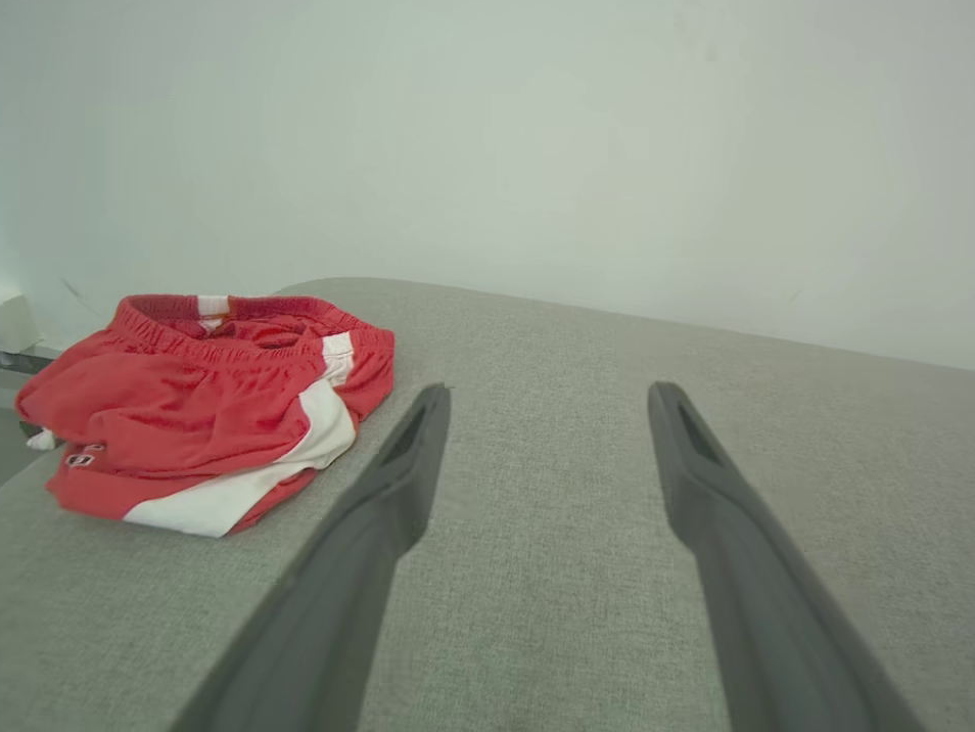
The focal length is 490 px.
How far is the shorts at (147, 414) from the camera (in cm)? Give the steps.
Actual size: about 18.5 cm
Opposite edges: (17, 413), (366, 418)
Size in pixels = sqrt((366 - 17)^2 + (418 - 413)^2) = 349 px
Distance from the camera = focal length * actual size / size in pixels = 490 * 18.5 / 349 = 26.0 cm
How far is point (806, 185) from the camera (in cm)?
56.1
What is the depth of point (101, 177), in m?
0.629
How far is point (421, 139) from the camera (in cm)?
57.3
